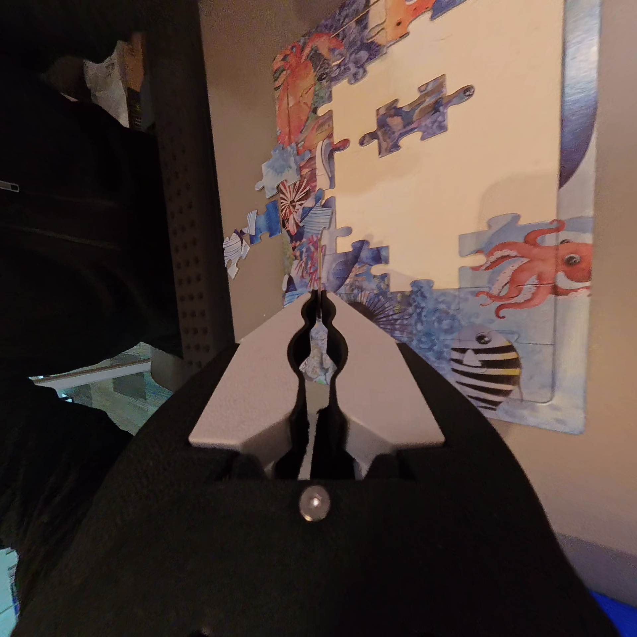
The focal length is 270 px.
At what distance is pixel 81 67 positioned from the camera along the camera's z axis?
2063 millimetres

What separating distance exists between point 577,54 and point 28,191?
44.7 cm

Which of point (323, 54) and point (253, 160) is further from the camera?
point (253, 160)

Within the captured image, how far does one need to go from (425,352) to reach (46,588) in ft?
0.63

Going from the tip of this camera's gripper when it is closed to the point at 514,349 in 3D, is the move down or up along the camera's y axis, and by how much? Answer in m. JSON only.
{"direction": "down", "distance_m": 0.033}

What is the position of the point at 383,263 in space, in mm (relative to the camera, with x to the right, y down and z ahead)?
(49, -42, 204)

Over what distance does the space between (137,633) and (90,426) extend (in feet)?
1.25

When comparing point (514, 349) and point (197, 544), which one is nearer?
point (197, 544)

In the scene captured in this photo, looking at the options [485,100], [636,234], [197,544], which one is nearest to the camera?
[197,544]

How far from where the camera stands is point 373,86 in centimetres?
19.7

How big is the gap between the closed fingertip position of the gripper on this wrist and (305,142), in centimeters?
16.5

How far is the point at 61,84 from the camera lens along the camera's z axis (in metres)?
2.15

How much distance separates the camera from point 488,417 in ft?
0.56

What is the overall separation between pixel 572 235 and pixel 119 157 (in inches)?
18.05

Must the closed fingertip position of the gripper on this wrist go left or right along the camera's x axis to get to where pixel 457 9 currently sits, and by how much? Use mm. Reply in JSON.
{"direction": "right", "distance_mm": 84}

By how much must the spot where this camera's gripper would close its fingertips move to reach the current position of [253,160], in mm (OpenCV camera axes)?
(-68, -151, 127)

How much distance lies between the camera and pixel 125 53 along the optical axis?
162.1 centimetres

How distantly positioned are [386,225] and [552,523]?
21.4cm

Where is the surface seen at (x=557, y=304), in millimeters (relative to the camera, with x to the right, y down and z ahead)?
(131, -8, 147)

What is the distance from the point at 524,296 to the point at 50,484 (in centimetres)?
43.5

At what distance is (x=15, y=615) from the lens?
1870 millimetres

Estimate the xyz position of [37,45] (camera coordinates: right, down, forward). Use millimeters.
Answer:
(-303, -294, 288)

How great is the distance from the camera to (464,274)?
0.566ft

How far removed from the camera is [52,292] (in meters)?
0.28

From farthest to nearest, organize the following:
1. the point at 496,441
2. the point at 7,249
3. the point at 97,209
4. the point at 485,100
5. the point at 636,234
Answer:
the point at 97,209 → the point at 7,249 → the point at 485,100 → the point at 636,234 → the point at 496,441

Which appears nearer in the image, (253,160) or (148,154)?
(253,160)

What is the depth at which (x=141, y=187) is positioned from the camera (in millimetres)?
346
